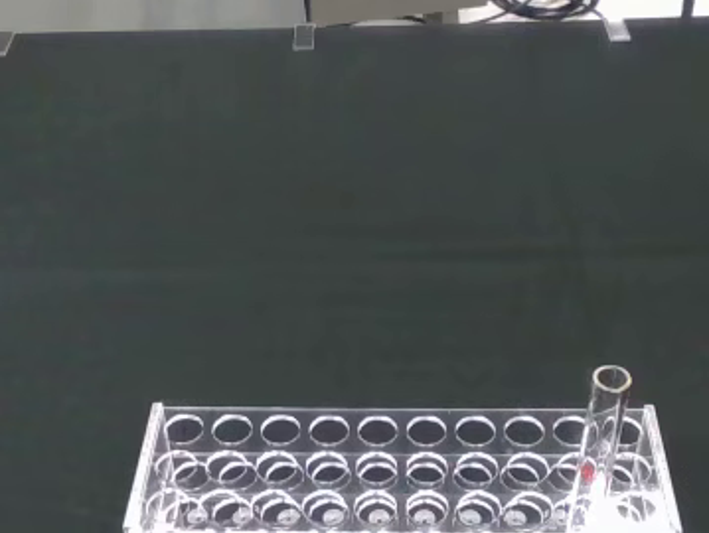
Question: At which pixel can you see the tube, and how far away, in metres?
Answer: [603, 468], 0.528 m

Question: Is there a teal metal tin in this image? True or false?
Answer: False

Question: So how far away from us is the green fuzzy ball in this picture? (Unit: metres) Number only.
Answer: Can't see any green fuzzy ball

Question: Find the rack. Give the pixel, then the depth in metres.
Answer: [399, 522], 0.565 m

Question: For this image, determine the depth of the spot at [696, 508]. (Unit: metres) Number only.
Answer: 0.635

